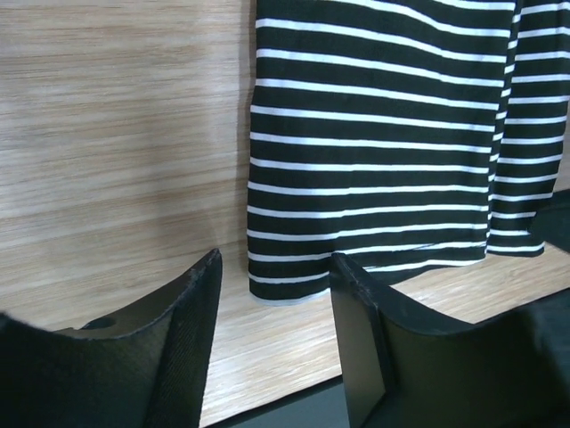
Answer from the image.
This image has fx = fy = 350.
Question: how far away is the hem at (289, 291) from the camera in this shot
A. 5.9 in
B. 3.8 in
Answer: A

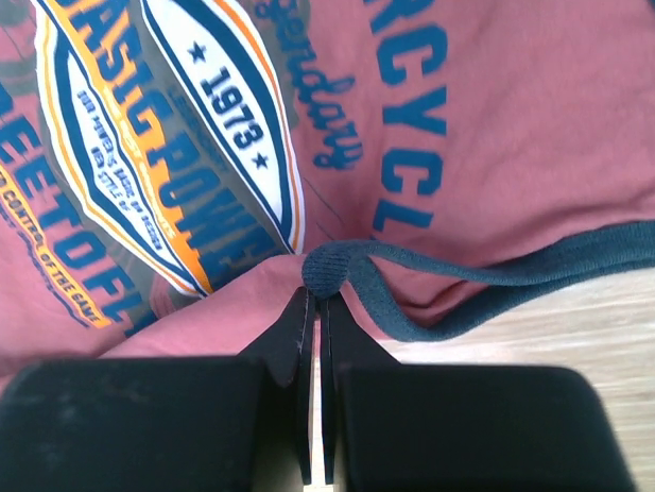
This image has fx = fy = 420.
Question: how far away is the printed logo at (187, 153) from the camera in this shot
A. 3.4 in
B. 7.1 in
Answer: B

